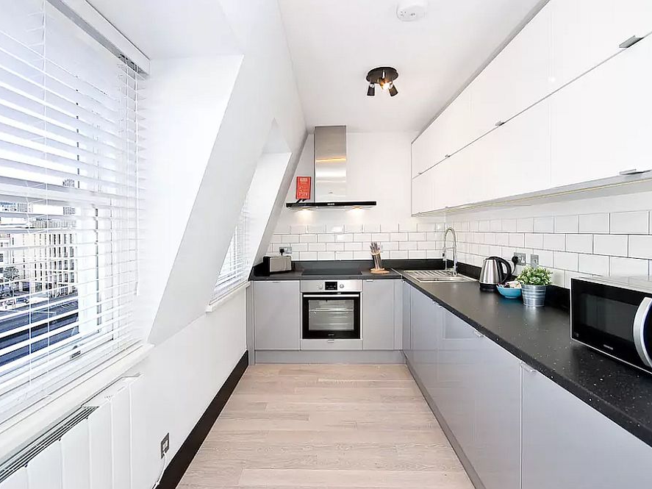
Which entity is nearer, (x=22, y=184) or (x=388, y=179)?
(x=22, y=184)

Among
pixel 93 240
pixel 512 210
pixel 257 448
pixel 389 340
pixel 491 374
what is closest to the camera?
pixel 93 240

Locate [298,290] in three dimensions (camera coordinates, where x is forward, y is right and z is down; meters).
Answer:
(4.11, -0.27, 0.45)

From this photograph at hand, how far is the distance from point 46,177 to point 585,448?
5.62ft

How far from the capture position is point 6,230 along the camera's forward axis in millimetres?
1055

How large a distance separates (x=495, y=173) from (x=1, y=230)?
224cm

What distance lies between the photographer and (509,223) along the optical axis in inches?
123

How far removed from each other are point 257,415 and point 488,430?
1686mm

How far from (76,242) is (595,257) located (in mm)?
2331

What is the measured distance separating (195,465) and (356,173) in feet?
10.7

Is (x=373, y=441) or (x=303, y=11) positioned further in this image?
(x=373, y=441)

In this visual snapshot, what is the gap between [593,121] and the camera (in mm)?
1541

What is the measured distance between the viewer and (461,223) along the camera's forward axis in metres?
4.18

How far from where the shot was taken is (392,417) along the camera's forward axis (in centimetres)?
298

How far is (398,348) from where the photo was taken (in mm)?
4149

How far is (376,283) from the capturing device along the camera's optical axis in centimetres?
412

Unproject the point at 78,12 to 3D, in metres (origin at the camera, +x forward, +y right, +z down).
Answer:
(1.21, -0.72, -0.68)

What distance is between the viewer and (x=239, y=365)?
12.2 ft

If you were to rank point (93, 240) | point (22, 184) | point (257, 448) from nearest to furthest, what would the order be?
1. point (22, 184)
2. point (93, 240)
3. point (257, 448)

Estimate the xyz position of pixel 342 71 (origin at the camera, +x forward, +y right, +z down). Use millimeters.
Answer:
(2831, 106, -1159)

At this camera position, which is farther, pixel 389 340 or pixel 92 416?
pixel 389 340

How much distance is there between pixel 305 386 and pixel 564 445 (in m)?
2.49

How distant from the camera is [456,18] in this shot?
2.16m
